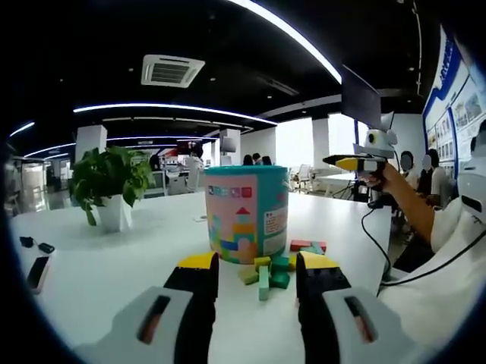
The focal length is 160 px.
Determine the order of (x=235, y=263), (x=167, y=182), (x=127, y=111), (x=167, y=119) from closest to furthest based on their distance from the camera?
(x=235, y=263) < (x=167, y=182) < (x=127, y=111) < (x=167, y=119)

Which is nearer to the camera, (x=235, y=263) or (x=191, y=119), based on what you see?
(x=235, y=263)

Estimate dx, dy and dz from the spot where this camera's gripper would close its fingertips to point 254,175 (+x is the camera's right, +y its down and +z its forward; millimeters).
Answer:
(4, -68, 162)

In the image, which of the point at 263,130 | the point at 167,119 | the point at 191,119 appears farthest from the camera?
the point at 263,130

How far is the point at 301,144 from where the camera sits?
5.316 m

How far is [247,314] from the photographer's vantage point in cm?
17.6

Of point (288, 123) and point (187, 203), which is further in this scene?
point (288, 123)

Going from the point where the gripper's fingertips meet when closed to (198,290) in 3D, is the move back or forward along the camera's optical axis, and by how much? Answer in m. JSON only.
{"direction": "back", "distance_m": 0.061}

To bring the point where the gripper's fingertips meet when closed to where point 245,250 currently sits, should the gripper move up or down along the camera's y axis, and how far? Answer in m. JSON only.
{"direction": "down", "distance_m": 0.084}

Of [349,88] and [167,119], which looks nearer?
[349,88]

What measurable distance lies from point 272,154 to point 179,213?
5664mm

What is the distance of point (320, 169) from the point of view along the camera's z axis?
4.620 metres

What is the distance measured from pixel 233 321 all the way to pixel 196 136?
23.533ft

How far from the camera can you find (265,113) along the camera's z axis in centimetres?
509.2

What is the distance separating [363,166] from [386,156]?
0.275 ft

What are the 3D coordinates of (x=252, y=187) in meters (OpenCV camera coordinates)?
(-0.001, 0.005, 0.290)

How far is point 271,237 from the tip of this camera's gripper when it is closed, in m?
0.203

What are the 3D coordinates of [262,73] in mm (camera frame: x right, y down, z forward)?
(195, -2357, 2811)

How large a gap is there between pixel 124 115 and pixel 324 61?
18.212 ft

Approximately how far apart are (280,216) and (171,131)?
715.0cm

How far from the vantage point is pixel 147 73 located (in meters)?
1.670

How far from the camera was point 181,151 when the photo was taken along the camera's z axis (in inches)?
134.93

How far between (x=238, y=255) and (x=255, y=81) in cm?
379.5

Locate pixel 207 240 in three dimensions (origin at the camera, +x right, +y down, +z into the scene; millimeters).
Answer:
(-130, 158, 427)

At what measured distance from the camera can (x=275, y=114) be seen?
5.180m

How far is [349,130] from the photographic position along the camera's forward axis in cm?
408.1

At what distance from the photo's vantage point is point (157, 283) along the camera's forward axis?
0.215m
